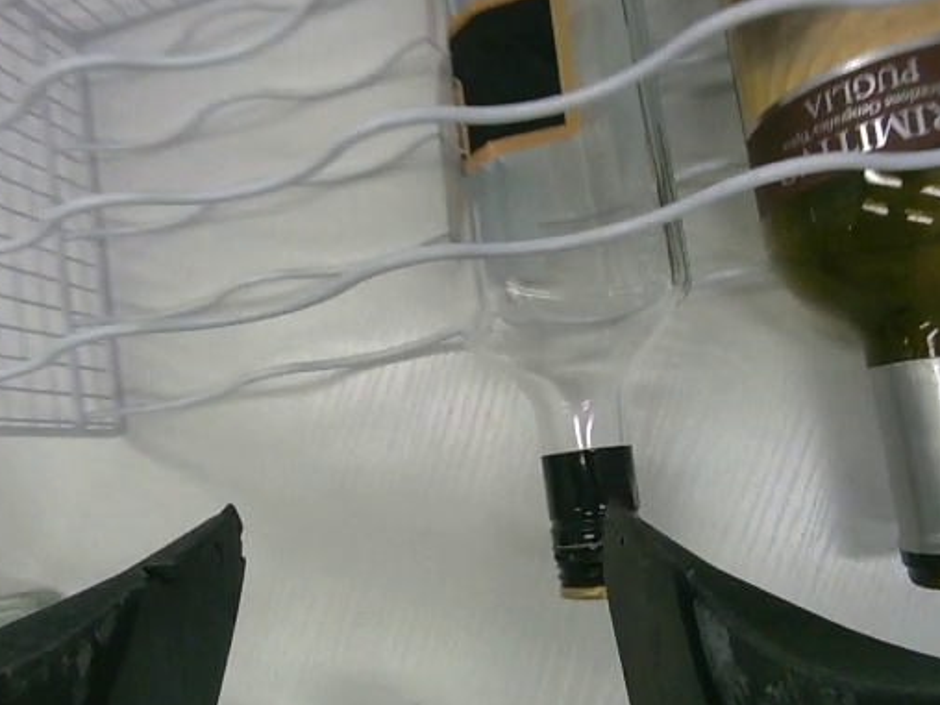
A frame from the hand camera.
Q: If the wrist camera rolled 180 degrees about its lens axis, on which side of the dark cap at [583, 480] would the bottle at [900, 254] appear, right or left? Answer in JSON.
A: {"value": "left"}
Q: If the photo were rotated 180 degrees, would the bottle at [900, 254] be to the left or right of the dark cap at [583, 480]? Answer in JSON.
A: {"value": "left"}
